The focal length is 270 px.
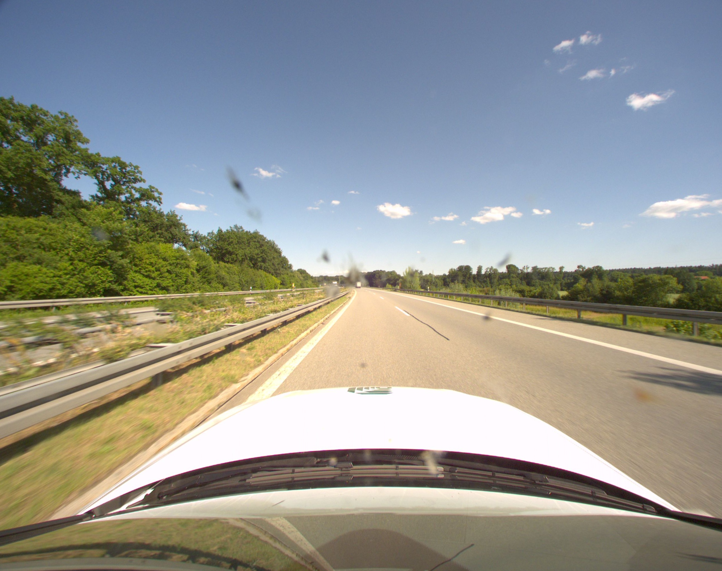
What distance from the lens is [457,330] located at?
887cm

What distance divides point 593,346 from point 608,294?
85.4m

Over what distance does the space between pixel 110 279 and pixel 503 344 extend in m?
24.0

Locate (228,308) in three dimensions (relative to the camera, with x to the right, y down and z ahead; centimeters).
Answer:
(-356, 63, 700)

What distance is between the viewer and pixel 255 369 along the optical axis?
16.0 ft

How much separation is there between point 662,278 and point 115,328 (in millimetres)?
88796

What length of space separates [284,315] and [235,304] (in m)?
1.47

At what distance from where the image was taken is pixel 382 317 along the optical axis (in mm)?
12858

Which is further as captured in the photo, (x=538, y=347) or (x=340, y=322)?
(x=340, y=322)

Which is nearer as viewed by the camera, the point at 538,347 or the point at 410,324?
the point at 538,347

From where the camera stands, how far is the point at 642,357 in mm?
5378

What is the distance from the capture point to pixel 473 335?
8009 mm

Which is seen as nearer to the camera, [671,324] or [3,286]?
[671,324]

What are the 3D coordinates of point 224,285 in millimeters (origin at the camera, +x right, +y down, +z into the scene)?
(-19064, 229, 36490)

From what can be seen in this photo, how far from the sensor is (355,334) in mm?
8601

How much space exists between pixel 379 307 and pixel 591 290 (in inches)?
3096

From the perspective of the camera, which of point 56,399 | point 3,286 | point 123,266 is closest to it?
point 56,399

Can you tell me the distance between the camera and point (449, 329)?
362 inches

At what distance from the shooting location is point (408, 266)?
70073 millimetres

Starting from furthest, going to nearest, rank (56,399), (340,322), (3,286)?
(3,286), (340,322), (56,399)

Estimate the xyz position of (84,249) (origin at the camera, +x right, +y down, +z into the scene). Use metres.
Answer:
(-17.91, -2.17, 17.17)

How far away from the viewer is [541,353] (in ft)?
18.9

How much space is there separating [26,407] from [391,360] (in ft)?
15.4
